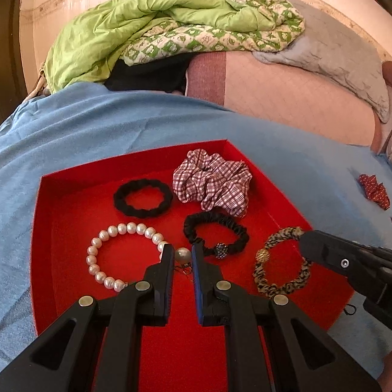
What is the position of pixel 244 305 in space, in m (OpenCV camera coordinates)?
(0.021, 0.044, 0.065)

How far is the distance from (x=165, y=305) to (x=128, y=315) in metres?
0.02

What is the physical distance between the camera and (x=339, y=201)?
0.787ft

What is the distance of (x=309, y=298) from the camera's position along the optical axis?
13.2 cm

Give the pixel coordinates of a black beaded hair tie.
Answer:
(214, 235)

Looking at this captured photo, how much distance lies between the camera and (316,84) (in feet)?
1.34

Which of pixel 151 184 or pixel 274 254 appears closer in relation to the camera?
pixel 274 254

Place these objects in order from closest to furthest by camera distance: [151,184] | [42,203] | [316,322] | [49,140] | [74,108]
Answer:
1. [316,322]
2. [42,203]
3. [151,184]
4. [49,140]
5. [74,108]

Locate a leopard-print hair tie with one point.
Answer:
(281,263)

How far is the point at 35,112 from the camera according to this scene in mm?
327

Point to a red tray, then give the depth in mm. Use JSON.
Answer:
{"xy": [46, 229], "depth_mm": 132}

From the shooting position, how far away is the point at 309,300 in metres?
0.13

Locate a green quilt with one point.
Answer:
(154,36)

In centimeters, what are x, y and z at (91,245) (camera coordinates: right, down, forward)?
(-9.4, 4.5, 14.3)

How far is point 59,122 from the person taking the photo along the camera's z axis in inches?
10.60

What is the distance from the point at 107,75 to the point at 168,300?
586 millimetres

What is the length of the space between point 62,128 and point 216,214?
1.051ft

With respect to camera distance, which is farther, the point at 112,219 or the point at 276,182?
the point at 276,182

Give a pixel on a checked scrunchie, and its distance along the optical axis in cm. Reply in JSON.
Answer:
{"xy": [212, 181], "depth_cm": 17.6}

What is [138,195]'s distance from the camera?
19.3 cm

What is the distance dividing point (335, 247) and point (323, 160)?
1.097ft

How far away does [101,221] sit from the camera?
0.16m

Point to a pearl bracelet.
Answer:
(112, 256)
